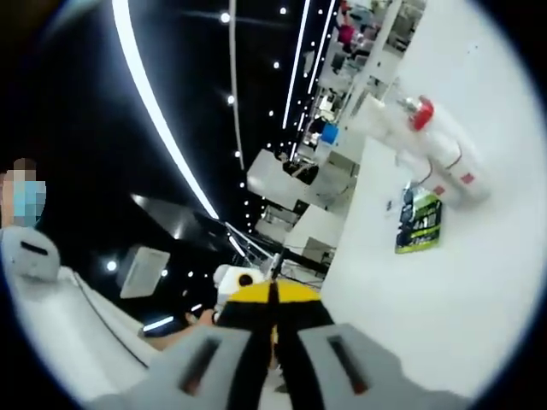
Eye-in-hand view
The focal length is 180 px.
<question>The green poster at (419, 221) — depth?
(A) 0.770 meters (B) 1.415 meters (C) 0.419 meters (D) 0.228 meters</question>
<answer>(D) 0.228 meters</answer>
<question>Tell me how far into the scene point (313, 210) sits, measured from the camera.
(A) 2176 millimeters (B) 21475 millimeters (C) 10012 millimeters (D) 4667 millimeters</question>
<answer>(A) 2176 millimeters</answer>
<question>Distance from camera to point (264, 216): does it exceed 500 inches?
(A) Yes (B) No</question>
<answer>(B) No</answer>
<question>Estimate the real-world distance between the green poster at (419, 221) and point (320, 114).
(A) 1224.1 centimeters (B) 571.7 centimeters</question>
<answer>(B) 571.7 centimeters</answer>
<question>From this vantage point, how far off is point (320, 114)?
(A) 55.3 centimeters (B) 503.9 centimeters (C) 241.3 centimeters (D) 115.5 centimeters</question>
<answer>(B) 503.9 centimeters</answer>
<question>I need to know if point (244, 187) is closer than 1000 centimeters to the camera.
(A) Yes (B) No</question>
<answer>(A) Yes</answer>
